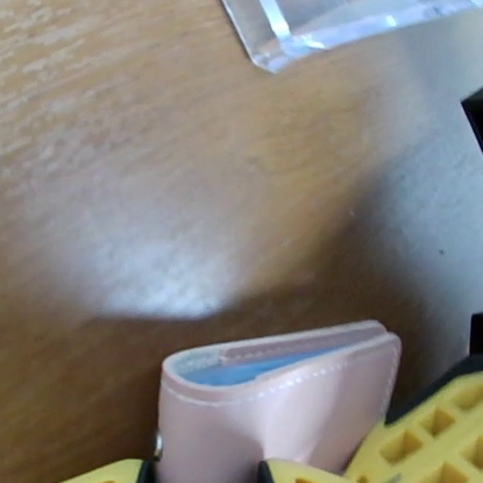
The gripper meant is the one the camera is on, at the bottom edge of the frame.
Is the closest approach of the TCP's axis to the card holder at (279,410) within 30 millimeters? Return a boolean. True
